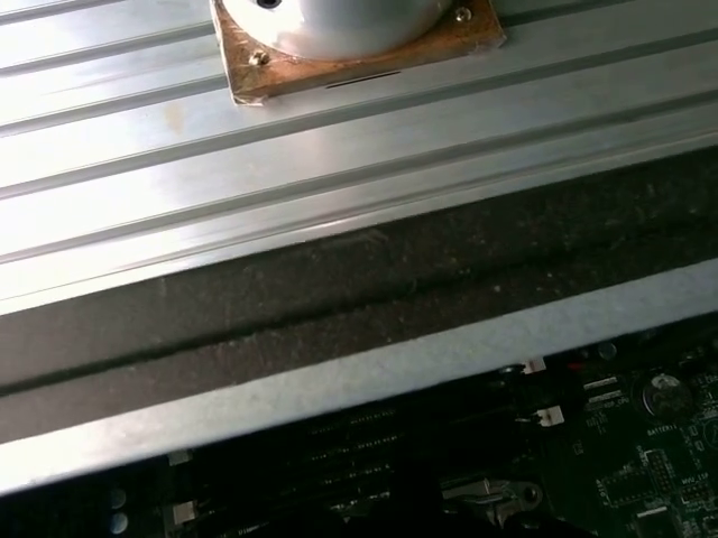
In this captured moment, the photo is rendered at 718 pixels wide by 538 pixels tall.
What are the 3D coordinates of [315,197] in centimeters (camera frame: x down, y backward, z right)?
(-4.1, -23.6, -2.3)

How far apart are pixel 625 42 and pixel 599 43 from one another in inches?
0.61

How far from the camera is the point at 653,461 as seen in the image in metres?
0.182

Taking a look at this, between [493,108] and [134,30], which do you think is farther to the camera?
[134,30]

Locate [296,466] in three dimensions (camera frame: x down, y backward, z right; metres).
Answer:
(0.079, -0.181, -0.026)

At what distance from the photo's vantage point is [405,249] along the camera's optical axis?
49 mm

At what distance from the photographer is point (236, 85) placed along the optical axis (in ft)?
0.799

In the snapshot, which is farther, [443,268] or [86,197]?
[86,197]

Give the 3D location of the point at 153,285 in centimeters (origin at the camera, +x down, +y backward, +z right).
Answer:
(0.1, -4.8, -2.2)

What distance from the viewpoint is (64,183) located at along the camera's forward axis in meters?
0.239

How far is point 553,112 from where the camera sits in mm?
247

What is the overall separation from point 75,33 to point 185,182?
0.430 feet

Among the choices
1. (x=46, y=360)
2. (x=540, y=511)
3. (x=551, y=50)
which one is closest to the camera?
(x=46, y=360)

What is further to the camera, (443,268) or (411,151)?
(411,151)

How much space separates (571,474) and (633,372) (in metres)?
0.052

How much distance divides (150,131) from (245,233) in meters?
0.083

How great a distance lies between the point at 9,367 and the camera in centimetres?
4.6

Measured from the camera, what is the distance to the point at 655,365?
191 millimetres

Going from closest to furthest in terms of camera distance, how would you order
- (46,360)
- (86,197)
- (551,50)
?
(46,360) < (86,197) < (551,50)

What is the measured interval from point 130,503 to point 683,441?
0.229m

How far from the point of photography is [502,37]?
252mm

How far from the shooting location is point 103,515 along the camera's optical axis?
0.178 m
